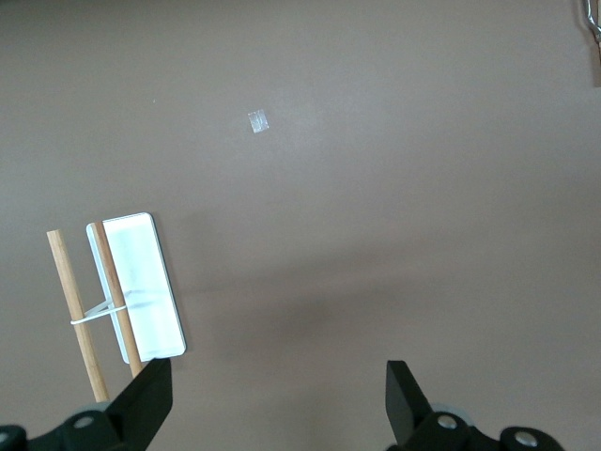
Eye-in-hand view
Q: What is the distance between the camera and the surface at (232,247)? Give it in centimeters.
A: Estimated at 57.4 cm.
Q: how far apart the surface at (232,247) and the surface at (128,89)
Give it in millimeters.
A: They're about 284 mm apart.
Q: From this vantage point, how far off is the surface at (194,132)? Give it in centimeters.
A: Close to 54.9 cm.
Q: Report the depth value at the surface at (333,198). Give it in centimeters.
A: The depth is 56.0 cm.
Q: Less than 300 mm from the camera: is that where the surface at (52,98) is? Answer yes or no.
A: No.
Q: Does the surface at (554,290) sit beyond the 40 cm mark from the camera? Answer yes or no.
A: Yes.
